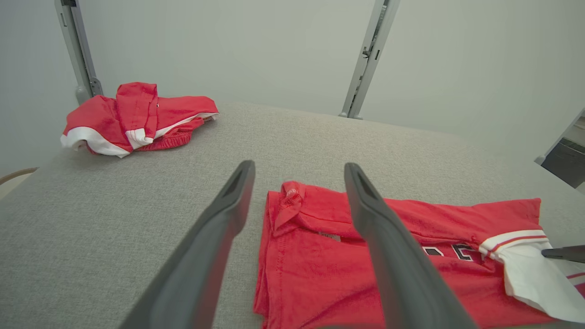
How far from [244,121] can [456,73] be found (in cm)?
89.7

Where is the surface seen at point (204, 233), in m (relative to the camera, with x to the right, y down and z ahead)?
(-0.027, 0.024, 0.068)

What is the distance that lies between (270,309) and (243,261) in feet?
0.184

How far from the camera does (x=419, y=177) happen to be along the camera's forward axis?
0.386m

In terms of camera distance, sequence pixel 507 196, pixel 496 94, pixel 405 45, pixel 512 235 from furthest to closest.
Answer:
pixel 496 94 > pixel 405 45 > pixel 507 196 > pixel 512 235

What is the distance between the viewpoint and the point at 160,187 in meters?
0.278

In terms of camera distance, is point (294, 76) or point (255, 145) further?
point (294, 76)

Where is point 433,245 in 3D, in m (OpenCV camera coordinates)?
(0.171, 0.108, 0.269)

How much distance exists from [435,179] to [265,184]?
29.8 centimetres

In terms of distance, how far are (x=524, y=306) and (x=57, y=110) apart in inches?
43.53

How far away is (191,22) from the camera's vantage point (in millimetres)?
750

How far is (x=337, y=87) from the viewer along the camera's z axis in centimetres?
90.4

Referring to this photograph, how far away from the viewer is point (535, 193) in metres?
0.426

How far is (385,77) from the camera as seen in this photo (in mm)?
885

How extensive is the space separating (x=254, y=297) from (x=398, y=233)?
0.181 metres

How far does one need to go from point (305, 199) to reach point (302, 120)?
0.857 ft

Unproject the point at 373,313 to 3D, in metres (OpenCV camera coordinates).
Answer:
(0.073, 0.144, 0.199)

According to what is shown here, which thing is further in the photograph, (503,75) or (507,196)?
(503,75)

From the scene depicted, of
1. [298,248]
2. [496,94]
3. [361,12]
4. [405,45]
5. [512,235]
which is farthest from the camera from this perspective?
[496,94]

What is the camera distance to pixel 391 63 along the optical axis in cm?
85.3

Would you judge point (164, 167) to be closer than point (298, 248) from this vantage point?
No

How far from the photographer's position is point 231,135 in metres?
0.395

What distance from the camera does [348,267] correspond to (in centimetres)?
22.6
